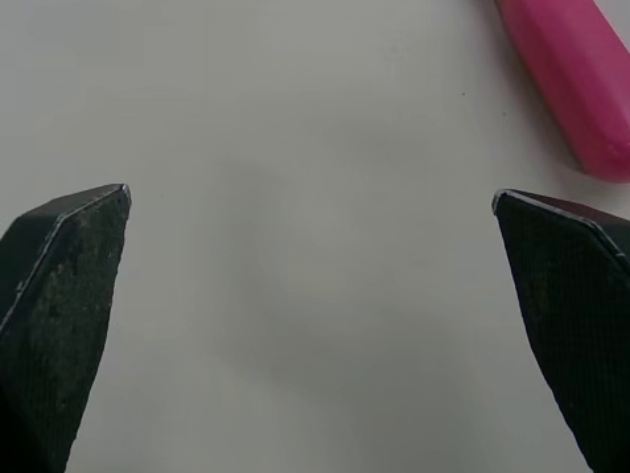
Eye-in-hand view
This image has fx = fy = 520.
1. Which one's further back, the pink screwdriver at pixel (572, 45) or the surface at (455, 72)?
surface at (455, 72)
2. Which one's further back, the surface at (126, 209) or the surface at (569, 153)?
surface at (569, 153)
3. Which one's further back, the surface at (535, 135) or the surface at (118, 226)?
surface at (535, 135)
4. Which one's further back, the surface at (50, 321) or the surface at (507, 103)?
surface at (507, 103)
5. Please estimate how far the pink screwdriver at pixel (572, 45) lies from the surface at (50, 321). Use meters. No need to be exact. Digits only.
0.15
